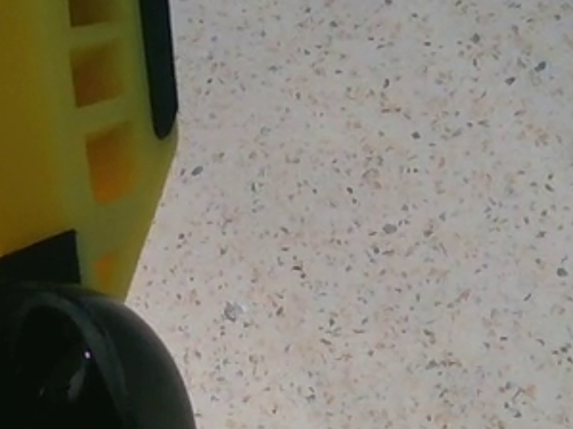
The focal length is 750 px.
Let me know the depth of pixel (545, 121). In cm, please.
30.5 centimetres
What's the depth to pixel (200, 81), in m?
0.338 metres
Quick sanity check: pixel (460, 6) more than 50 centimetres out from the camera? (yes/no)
No
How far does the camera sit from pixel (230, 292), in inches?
12.4 inches
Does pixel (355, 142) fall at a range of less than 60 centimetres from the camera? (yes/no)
Yes
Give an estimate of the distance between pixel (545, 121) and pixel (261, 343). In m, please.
0.138 metres
